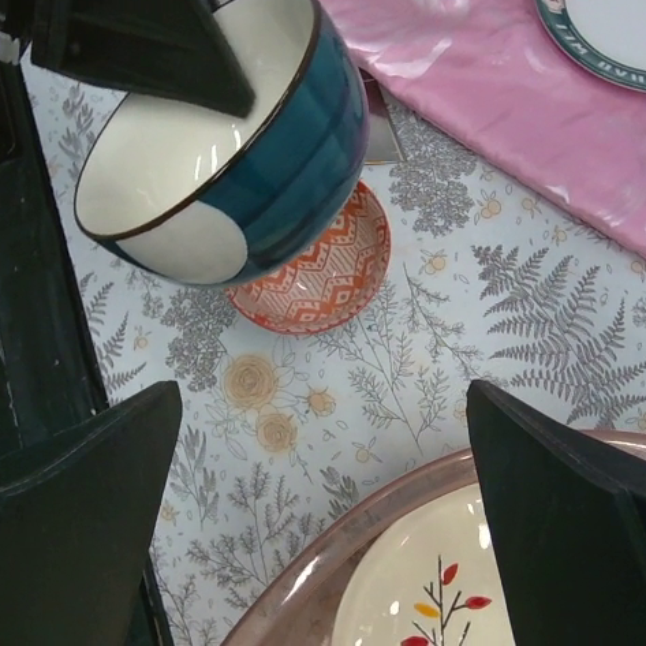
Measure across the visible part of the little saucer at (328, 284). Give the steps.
Actual span ≈ 10.5 cm
Edge pixels: (263, 327), (387, 223)
Span in the image = √((387 − 263)² + (327 − 223)²) = 162 px
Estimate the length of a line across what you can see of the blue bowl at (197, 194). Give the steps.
Actual span ≈ 10.1 cm
Edge pixels: (125, 259), (346, 50)
Span in the image = √((346 − 125)² + (259 − 50)²) = 304 px
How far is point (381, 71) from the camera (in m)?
0.400
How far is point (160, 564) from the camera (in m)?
0.379
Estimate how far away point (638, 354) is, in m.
0.366
